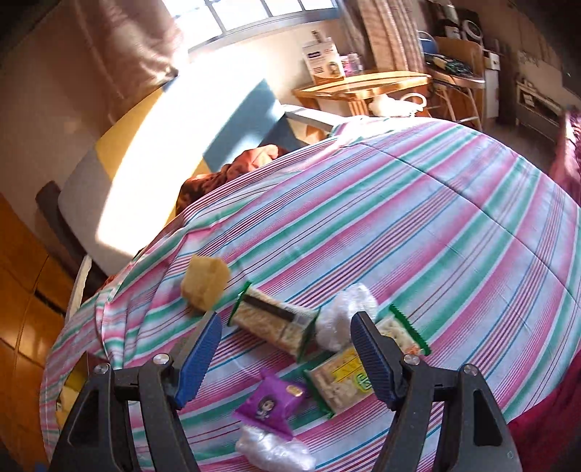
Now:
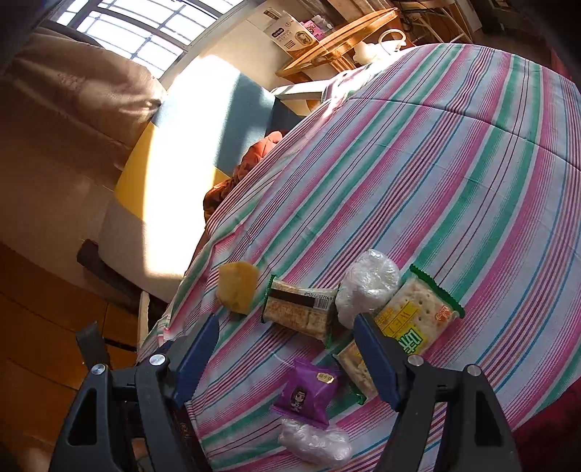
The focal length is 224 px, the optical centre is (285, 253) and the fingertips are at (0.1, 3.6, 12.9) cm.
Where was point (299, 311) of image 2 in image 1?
[274, 322]
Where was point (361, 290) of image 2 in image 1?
[346, 316]
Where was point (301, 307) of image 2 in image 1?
[278, 320]
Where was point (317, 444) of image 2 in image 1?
[284, 454]
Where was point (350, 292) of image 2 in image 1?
[335, 316]
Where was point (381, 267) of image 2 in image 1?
[366, 301]
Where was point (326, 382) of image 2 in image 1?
[295, 395]
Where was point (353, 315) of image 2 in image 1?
[333, 337]
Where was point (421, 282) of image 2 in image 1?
[397, 321]
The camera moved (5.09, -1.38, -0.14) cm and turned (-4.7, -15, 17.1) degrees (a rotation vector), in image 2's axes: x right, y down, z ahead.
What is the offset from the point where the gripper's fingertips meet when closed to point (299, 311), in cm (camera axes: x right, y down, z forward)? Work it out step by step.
In image 1: (274, 322)
Lens distortion: small
Corrected for the turn = (274, 322) rotated by (4.7, 15, -17.1) degrees = (351, 296)
Disparity in x = 351 − 299 = 52 px
Pixels from centre = 351 − 285 = 66 px
Depth = (focal length × move right − pixels from centre × move ahead) ÷ disparity = (224 × 5.09 − 66 × (-0.14)) ÷ 52 = (1140.16 − (-9.24)) ÷ 52 = 1149.4 ÷ 52 = 22.1 cm
Right of the camera = (x − centre x) × depth ÷ focal length = (299 − 285) × 22.1 ÷ 224 = 1.4 cm
Down from the camera = (y − centre y) × depth ÷ focal length = (311 − 253) × 22.1 ÷ 224 = 5.7 cm
From the fingertips = (right, down, depth) − fingertips = (1.4, 5.7, 22.1) − (0.1, 3.6, 12.9) = (1.3, 2.1, 9.2) cm
Between the fingers? no
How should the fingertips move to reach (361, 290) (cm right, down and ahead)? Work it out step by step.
In image 1: (346, 316)
Lens distortion: small
Corrected for the turn = (346, 316) rotated by (4.7, 15, -17.1) degrees = (429, 271)
Disparity in x = 429 − 361 = 68 px
Pixels from centre = 429 − 285 = 144 px
Depth = (focal length × move right − pixels from centre × move ahead) ÷ disparity = (224 × 5.09 − 144 × (-0.14)) ÷ 68 = (1140.16 − (-20.16)) ÷ 68 = 1160.32 ÷ 68 = 17.1 cm
Right of the camera ≈ 6.1 cm
Down from the camera ≈ 2.9 cm
From the fingertips = (right, down, depth) − fingertips = (6.1, 2.9, 17.1) − (0.1, 3.6, 12.9) = (6.0, -0.7, 4.2) cm
Between the fingers? no
